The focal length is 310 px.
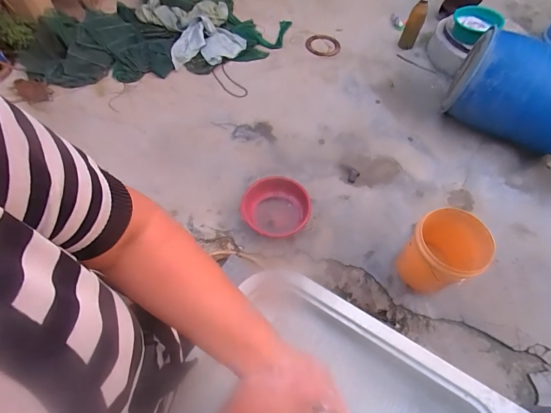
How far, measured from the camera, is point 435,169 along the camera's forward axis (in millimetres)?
2162

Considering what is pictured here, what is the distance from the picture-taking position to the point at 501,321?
157.5cm

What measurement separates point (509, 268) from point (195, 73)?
2.618 meters

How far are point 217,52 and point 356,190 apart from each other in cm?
171.5

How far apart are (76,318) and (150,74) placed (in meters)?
2.648

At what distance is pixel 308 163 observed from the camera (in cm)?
188.6

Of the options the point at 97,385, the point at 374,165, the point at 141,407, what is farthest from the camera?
the point at 374,165

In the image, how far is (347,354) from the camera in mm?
587

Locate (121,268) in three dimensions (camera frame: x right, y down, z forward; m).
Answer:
(-0.165, 0.067, 0.328)

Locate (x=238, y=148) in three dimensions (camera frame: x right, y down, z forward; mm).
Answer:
(-265, -413, 2165)

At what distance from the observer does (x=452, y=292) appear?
1.616 meters

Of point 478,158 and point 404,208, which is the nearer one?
point 404,208

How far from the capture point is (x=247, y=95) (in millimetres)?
2555

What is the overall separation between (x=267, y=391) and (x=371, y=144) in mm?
2100

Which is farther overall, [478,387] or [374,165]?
[374,165]

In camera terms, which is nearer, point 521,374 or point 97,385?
point 97,385

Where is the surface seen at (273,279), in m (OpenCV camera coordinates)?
(-0.003, 0.145, 0.606)

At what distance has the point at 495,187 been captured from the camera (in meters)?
2.088

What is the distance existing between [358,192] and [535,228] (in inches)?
43.98

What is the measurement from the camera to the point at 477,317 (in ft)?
5.212

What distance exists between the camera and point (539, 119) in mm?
1968

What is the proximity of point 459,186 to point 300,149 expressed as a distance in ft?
3.637

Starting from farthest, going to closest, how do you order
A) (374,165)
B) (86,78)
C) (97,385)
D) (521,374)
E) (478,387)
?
(86,78) > (374,165) > (521,374) > (478,387) > (97,385)
